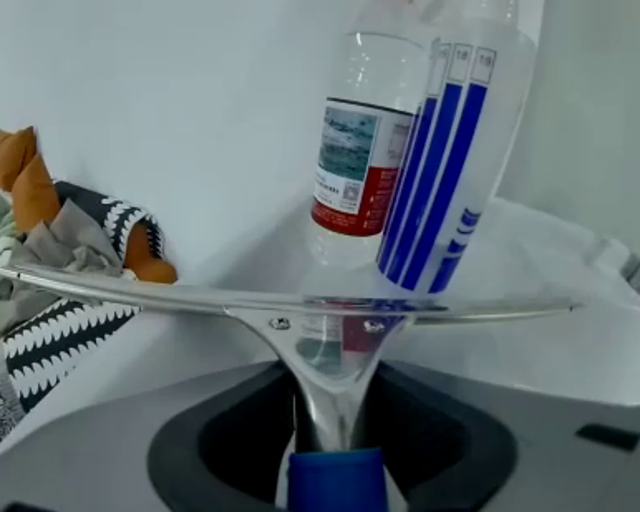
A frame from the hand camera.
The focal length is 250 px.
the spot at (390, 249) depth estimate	17.1 centimetres.
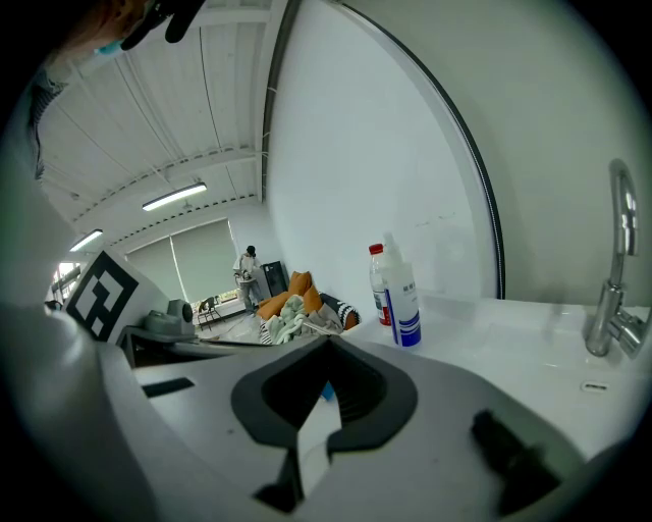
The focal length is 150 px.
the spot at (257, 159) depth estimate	208.9 centimetres.
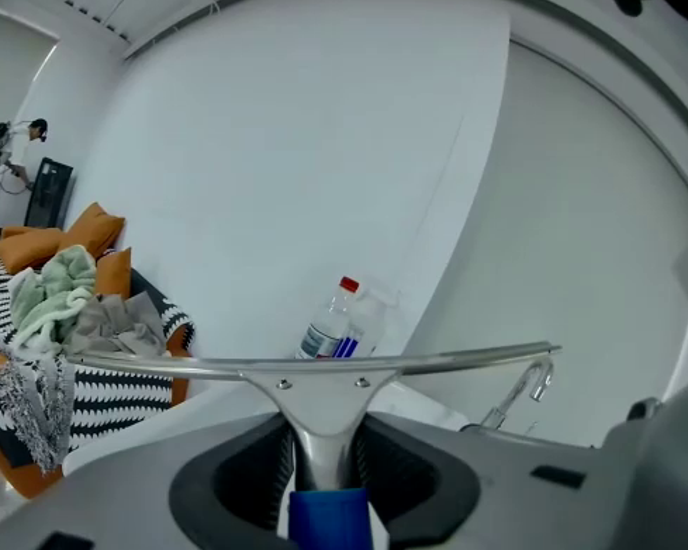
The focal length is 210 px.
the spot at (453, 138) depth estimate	51.9 centimetres.
